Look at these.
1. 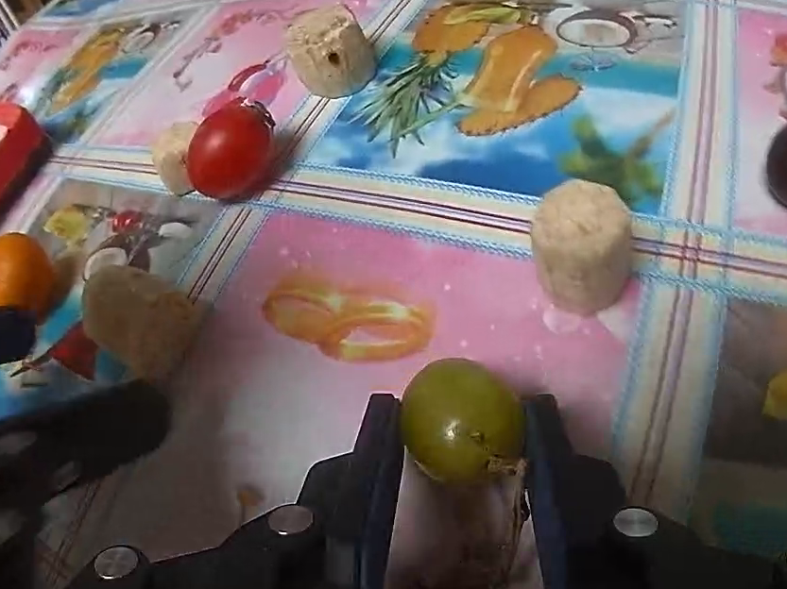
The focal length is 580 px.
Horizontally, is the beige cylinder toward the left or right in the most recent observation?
right

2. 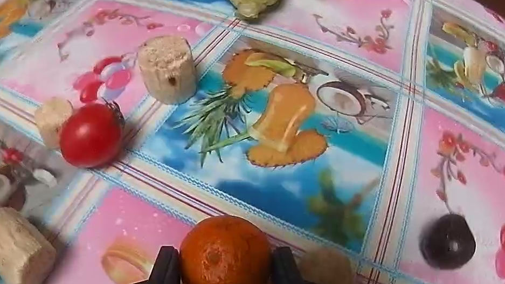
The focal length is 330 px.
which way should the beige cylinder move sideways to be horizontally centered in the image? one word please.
right

